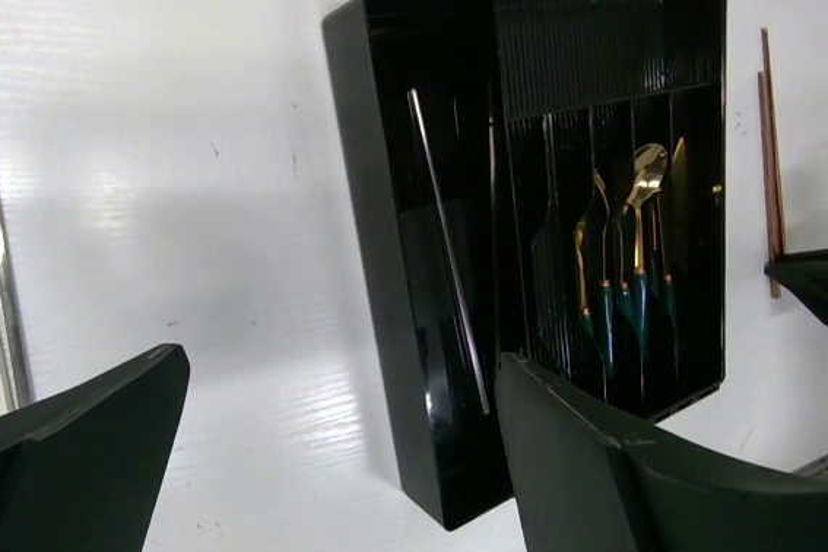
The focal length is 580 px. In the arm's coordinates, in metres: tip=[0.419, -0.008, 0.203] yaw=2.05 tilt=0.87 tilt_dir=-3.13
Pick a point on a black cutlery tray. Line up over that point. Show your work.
Black cutlery tray: at (543, 73)
Spot straight below the gripper: (191, 287)
Error right in the picture ≈ 0.207 m
Error up in the picture ≈ 0.127 m
Picture right, in the arm's axes = (cos(yaw), sin(yaw)) = (cos(2.05), sin(2.05)) = (-0.461, 0.887)
Picture up, in the arm's axes = (-sin(yaw), cos(yaw)) = (-0.887, -0.461)
Move = error right × picture right + error up × picture up = 0.207 × (-0.461, 0.887) + 0.127 × (-0.887, -0.461) = (-0.208, 0.125) m
New position = tip + move = (0.419, -0.008) + (-0.208, 0.125) = (0.211, 0.117) m
Length of the move = √((-0.208)² + 0.125²) = 0.243 m
Lined up before the move (within 0.02 m)? 0.243 ≥ 0.02, so no
